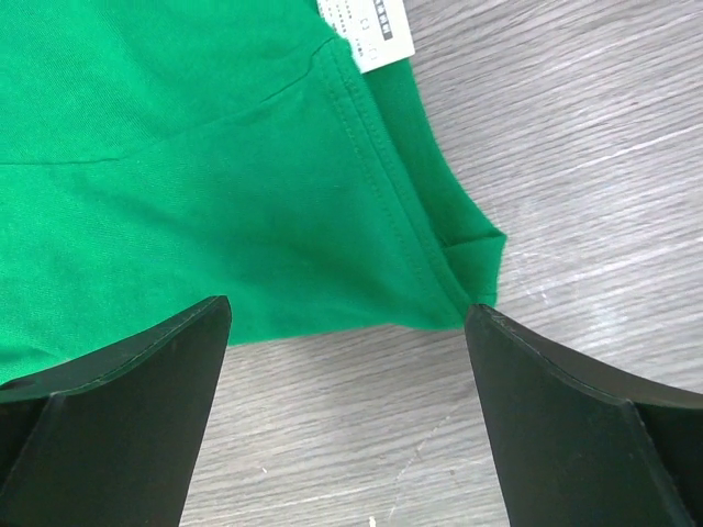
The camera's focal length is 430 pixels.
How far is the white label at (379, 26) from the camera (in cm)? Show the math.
True span ≈ 2.4 cm
Edges: (342, 36), (407, 19)
Span in the image = √((407 - 342)² + (36 - 19)²) = 67 px
Depth = focal length × true span / span in the image = 430 × 2.4 / 67 = 15.4 cm
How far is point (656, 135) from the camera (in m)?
0.151
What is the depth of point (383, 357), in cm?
17.6
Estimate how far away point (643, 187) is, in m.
0.154
